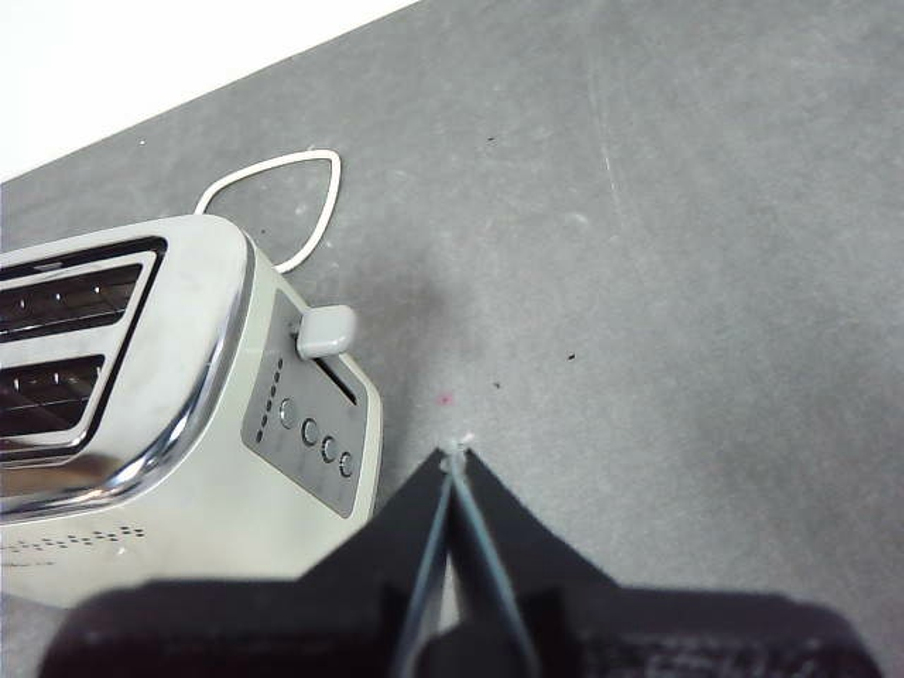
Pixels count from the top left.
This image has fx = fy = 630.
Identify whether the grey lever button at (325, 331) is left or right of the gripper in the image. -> left
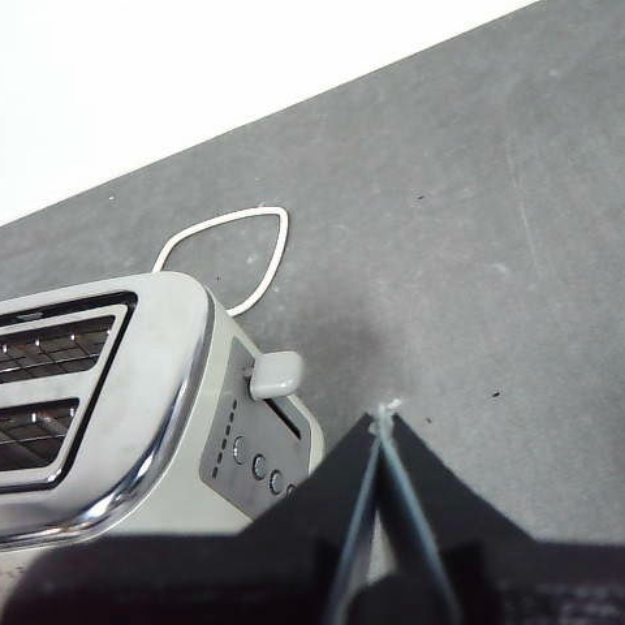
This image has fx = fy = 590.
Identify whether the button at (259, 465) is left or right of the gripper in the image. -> left
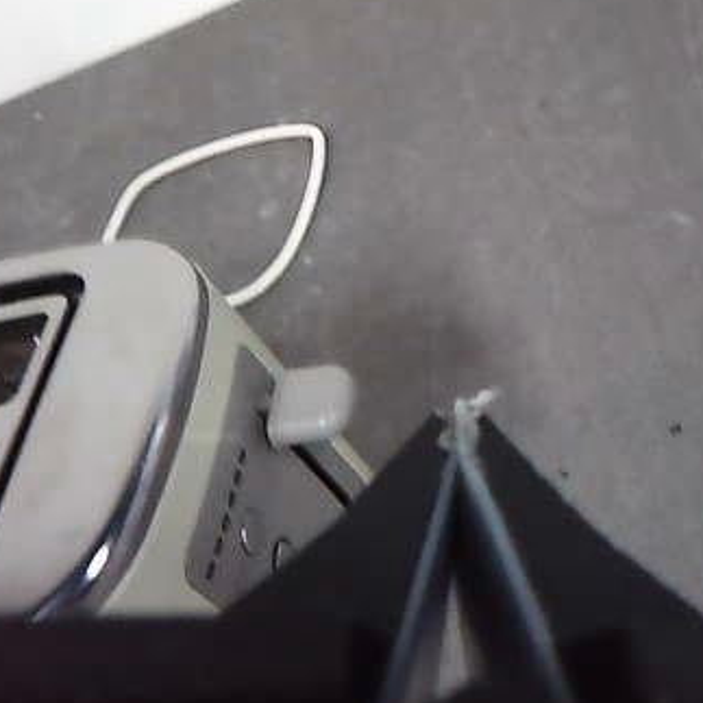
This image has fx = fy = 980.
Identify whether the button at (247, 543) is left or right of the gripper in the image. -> left
